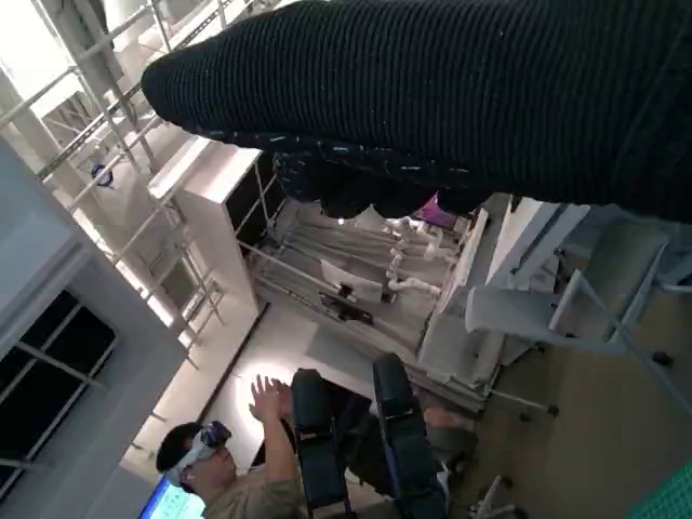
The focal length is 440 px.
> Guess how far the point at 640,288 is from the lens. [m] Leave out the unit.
1.25
